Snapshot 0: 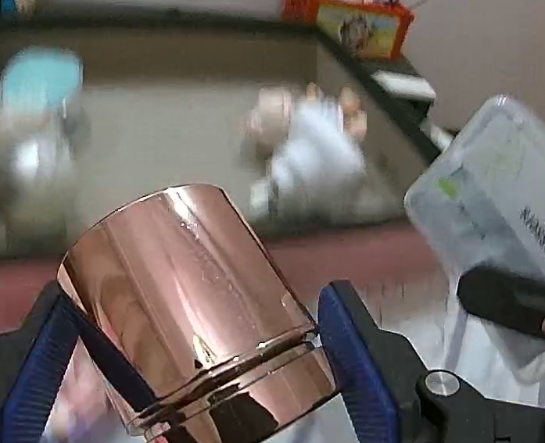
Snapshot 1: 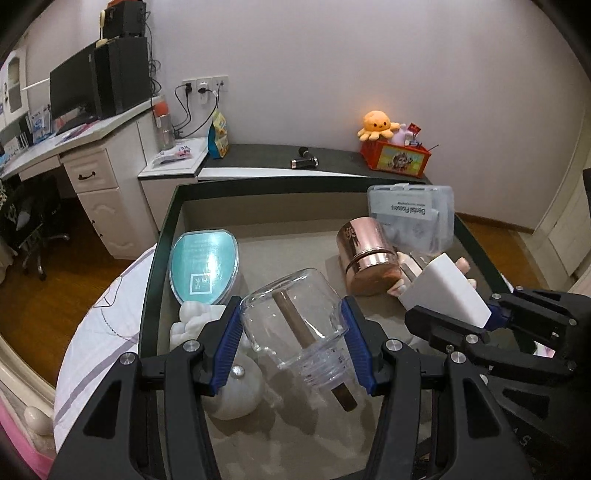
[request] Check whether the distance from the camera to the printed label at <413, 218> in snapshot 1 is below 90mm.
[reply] Nope.
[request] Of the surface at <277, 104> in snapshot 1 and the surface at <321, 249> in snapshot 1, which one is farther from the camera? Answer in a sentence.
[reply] The surface at <277, 104> in snapshot 1 is the more distant one.
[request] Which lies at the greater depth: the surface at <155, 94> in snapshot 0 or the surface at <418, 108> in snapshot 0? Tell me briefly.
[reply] The surface at <418, 108> in snapshot 0, I'd say.
